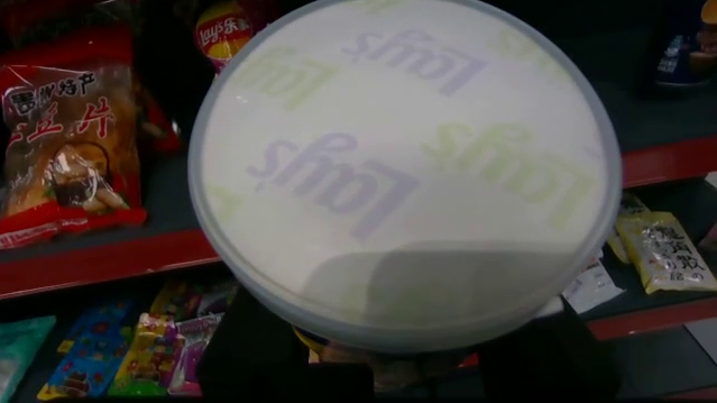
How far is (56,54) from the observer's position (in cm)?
45.3

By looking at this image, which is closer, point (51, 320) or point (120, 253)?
point (120, 253)

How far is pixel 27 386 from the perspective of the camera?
0.753 metres

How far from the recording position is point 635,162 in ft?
1.247

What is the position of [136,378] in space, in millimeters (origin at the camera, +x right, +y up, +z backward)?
(-424, -339, -685)

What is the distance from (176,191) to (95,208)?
0.273 feet

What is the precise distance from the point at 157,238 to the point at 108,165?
106mm

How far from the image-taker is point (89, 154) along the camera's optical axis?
1.331 ft

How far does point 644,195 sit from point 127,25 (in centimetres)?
107.1

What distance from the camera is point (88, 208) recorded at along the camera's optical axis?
1.312ft

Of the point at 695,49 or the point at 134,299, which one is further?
the point at 134,299

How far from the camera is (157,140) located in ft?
1.690

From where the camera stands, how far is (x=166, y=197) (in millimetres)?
431

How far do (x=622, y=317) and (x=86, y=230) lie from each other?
2.830 feet

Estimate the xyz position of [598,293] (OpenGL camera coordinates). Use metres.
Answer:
(0.460, -0.176, -0.687)

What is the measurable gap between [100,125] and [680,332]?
141.8 cm

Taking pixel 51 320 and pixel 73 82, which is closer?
pixel 73 82

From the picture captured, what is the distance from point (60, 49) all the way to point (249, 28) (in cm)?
23.6

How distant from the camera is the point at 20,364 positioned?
766 mm

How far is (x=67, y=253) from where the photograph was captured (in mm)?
398

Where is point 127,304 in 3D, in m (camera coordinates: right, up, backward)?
(-0.521, -0.234, -0.813)
